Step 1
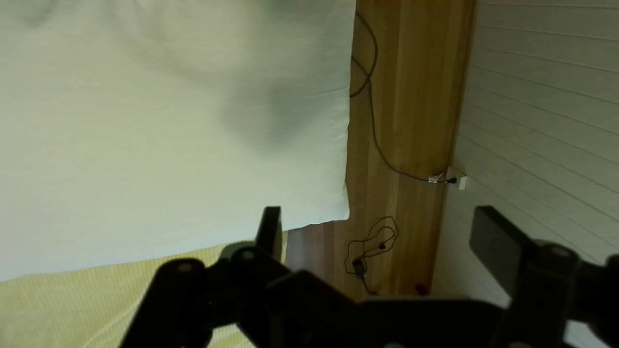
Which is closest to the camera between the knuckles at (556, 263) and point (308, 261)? The knuckles at (556, 263).
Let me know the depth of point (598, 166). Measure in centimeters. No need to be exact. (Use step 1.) 115 centimeters.
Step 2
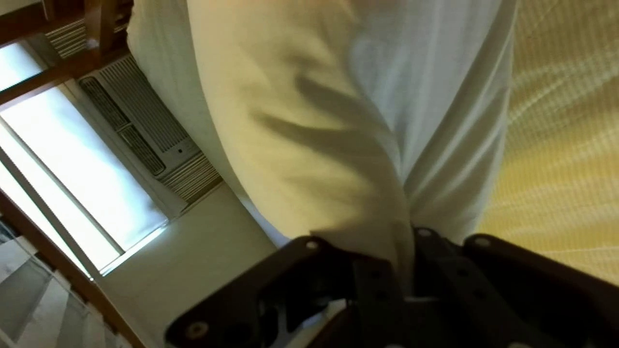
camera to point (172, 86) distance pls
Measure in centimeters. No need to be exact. 127 centimeters.
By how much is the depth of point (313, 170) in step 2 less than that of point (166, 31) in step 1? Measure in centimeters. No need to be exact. 25 centimeters.
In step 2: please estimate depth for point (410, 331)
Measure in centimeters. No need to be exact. 8 centimeters.
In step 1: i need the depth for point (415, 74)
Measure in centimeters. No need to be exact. 159 centimeters.
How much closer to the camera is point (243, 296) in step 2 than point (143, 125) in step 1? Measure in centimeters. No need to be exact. 32 centimeters.
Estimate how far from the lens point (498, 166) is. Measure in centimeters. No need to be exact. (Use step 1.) 157 centimeters.
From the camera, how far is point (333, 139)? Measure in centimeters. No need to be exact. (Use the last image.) 13 centimeters.
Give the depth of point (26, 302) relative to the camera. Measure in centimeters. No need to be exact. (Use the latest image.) 83 centimeters.
